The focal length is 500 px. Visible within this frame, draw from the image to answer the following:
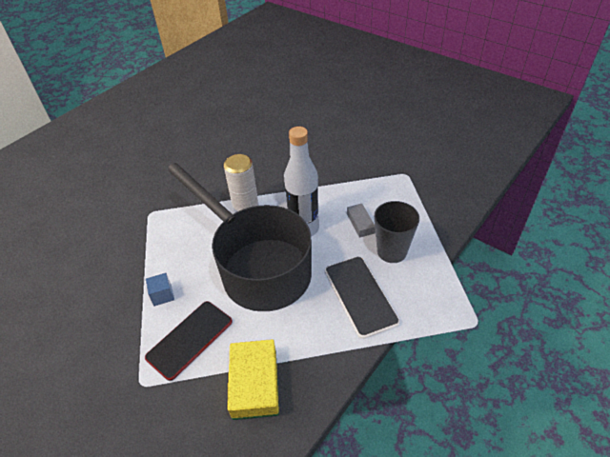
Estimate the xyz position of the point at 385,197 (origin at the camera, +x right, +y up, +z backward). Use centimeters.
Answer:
(16.8, 6.5, -103.7)

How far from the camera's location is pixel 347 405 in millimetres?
758

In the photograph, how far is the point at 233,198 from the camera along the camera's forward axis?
967 millimetres

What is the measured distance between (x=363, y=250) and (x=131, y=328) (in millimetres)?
438

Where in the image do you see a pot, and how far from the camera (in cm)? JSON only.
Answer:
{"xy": [257, 250], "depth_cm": 94.8}

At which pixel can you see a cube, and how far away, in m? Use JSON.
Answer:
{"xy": [159, 289], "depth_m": 0.855}

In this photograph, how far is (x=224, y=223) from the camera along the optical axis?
879 mm

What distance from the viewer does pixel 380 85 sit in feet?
4.354

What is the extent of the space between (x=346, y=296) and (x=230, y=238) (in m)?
0.237

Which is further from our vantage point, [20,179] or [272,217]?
[20,179]

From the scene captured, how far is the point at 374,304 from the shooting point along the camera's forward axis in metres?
0.851

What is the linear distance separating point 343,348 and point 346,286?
11.9 cm

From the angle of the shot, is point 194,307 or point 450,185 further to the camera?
point 450,185

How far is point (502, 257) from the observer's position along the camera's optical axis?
5.634 ft

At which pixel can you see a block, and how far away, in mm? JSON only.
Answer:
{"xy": [360, 220], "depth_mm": 967}

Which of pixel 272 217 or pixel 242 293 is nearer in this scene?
pixel 242 293

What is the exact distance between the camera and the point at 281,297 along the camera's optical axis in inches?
32.94

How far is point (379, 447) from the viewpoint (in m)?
1.309

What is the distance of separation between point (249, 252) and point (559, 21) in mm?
917

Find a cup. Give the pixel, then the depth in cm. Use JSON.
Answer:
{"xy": [396, 222], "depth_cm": 92.1}

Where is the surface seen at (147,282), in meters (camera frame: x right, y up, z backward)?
(-0.275, -0.094, -0.867)
